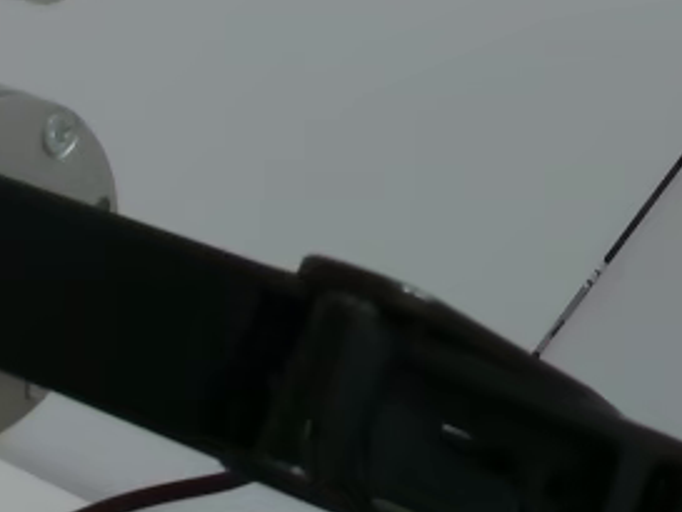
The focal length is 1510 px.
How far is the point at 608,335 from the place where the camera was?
795mm

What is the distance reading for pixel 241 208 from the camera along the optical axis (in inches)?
29.69

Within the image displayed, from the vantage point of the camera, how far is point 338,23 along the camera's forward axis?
28.71 inches

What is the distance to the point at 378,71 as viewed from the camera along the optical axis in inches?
29.22

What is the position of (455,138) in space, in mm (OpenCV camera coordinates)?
(58, -60, 764)

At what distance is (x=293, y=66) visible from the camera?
2.404ft

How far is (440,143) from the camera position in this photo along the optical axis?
76.3 centimetres

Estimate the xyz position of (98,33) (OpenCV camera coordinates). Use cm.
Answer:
(-11.2, -10.3, 70.8)

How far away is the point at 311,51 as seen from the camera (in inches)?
28.81

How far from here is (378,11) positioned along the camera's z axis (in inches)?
28.79

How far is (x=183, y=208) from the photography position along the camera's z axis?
0.748 meters

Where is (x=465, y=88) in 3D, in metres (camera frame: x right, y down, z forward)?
(0.063, -0.084, 0.755)
